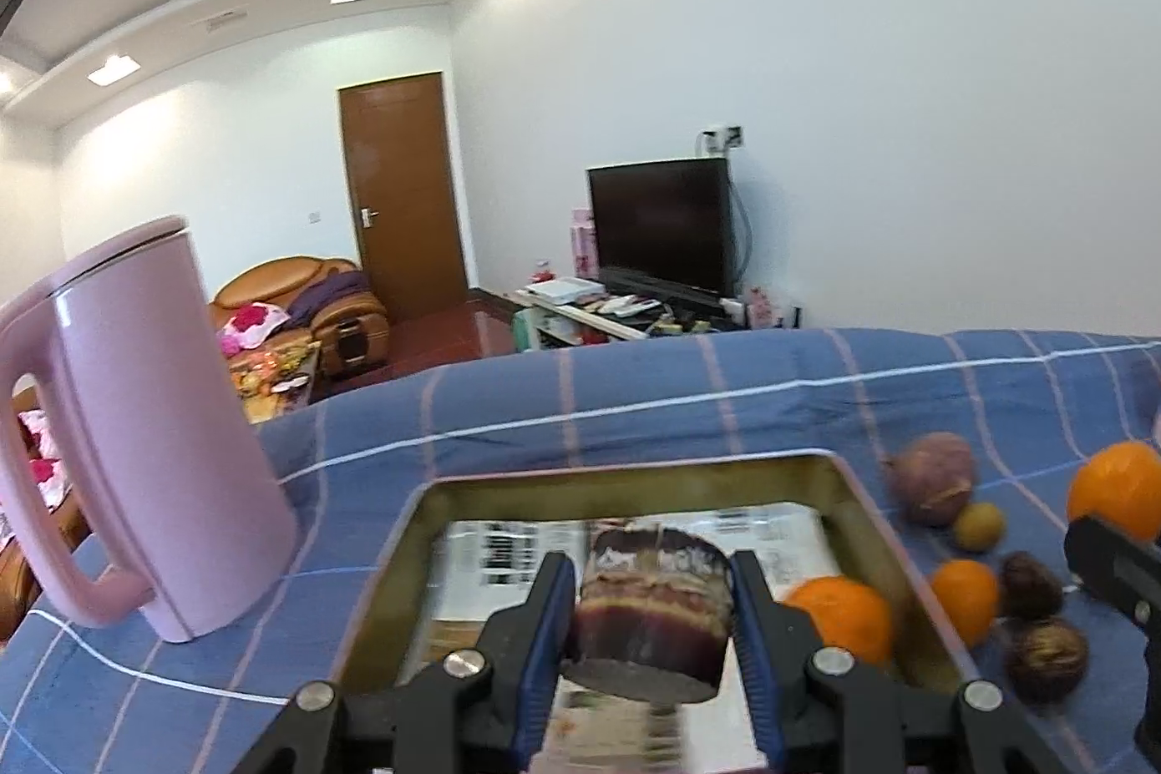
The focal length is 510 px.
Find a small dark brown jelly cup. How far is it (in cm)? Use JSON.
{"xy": [650, 617], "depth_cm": 9.1}
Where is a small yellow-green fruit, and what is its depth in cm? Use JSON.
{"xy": [979, 527], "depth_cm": 21.4}
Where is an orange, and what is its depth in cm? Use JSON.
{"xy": [839, 617], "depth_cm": 15.8}
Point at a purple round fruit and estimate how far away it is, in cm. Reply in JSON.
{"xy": [931, 479], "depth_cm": 22.5}
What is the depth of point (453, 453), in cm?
28.9
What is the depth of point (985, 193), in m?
0.88
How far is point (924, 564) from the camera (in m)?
0.22
